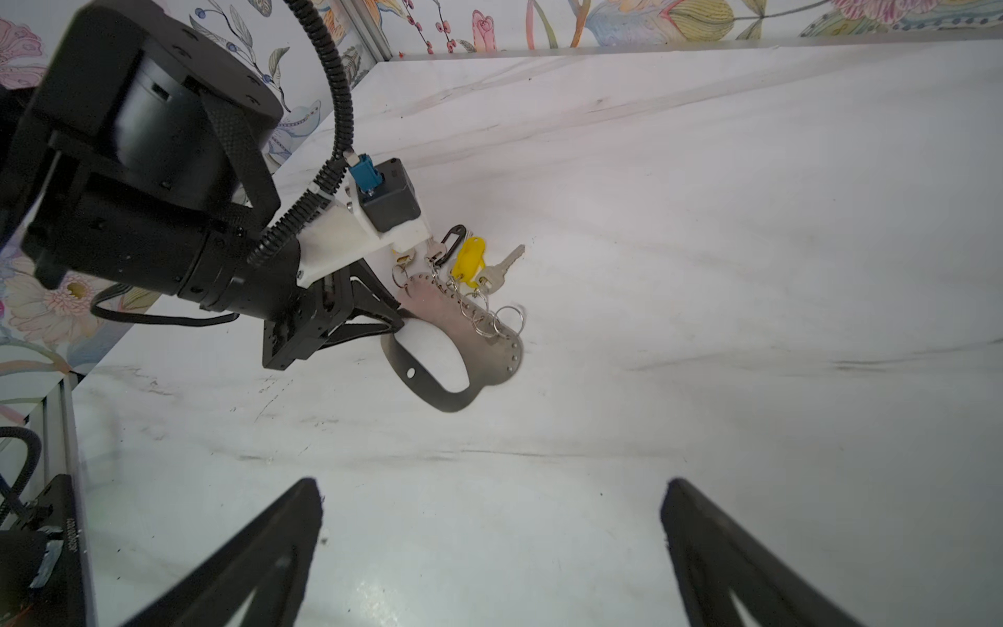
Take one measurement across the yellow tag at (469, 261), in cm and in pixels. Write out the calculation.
True size: about 4.3 cm
Endpoints: (463, 281), (478, 237)
Size in pixels = sqrt((478 - 463)^2 + (281 - 237)^2) = 46 px
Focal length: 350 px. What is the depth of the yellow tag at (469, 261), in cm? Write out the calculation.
Depth = focal length * true size / size in pixels = 350 * 4.3 / 46 = 32.7 cm
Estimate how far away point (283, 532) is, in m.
0.079
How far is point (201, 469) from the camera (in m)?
0.332
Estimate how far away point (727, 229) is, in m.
0.252
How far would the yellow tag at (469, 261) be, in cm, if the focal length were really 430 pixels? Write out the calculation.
Depth = focal length * true size / size in pixels = 430 * 4.3 / 46 = 40.2 cm
